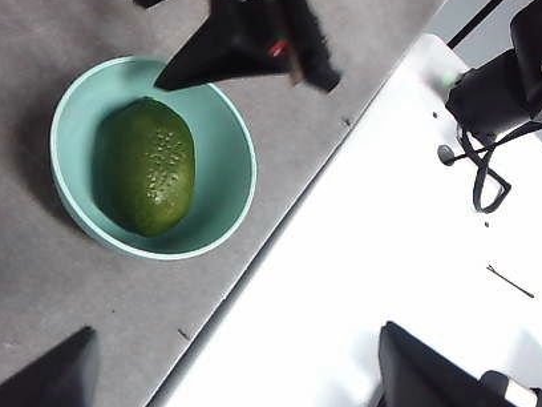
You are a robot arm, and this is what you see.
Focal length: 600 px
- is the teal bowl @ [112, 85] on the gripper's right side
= No
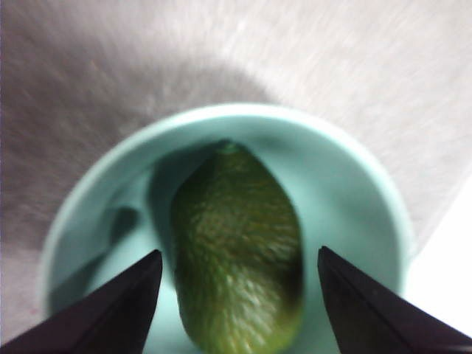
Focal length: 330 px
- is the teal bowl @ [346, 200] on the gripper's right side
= Yes
